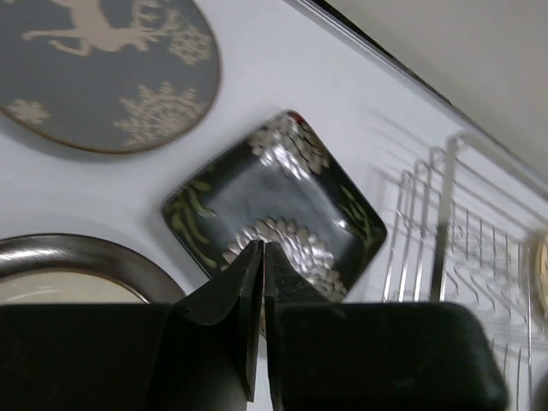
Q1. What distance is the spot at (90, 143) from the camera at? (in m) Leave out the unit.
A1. 0.275

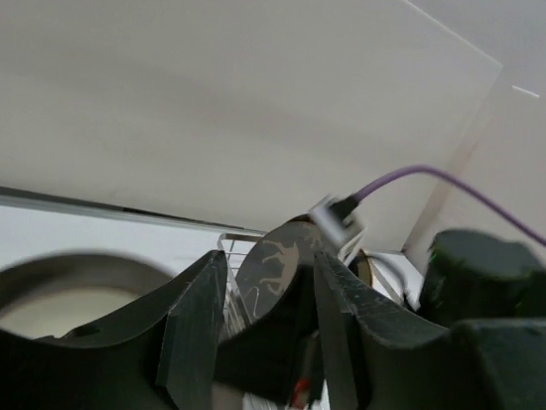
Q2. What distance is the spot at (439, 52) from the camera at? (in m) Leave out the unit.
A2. 0.845

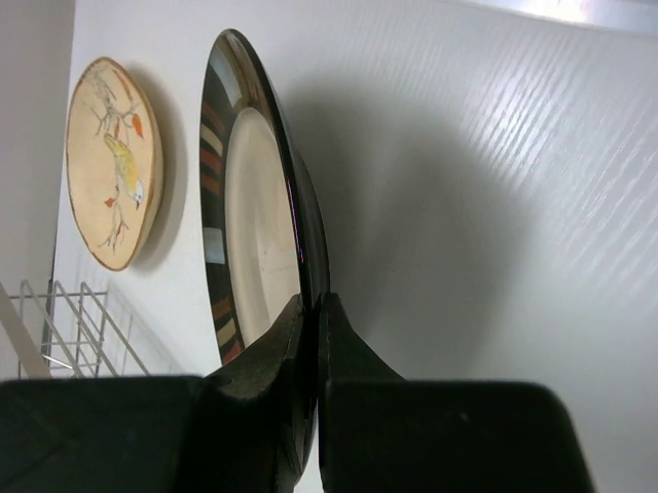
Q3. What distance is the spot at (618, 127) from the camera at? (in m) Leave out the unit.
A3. 0.152

